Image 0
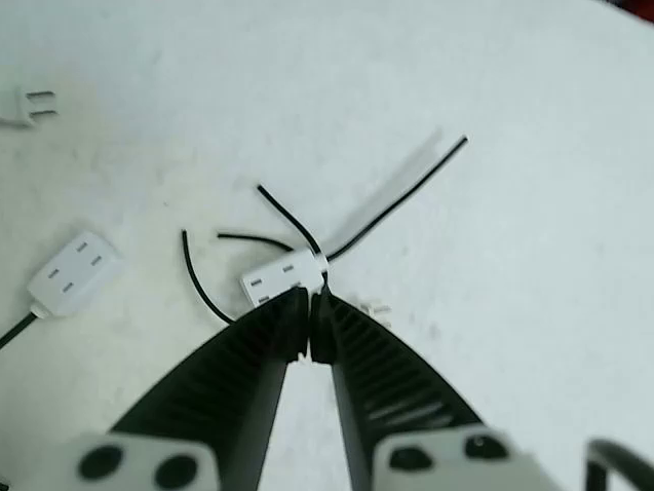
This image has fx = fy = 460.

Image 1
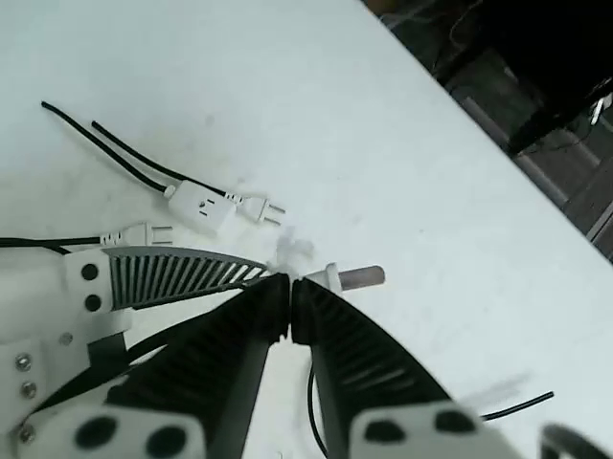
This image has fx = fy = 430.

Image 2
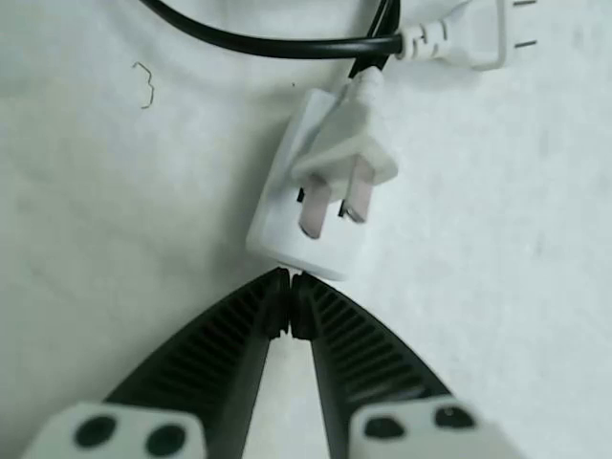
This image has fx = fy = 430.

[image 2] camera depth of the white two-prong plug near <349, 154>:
10.9 centimeters
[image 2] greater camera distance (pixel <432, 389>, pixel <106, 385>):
Pixel <106, 385>
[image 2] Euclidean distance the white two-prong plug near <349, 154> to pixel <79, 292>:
9.0 centimeters
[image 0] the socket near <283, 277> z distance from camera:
29.3 centimeters
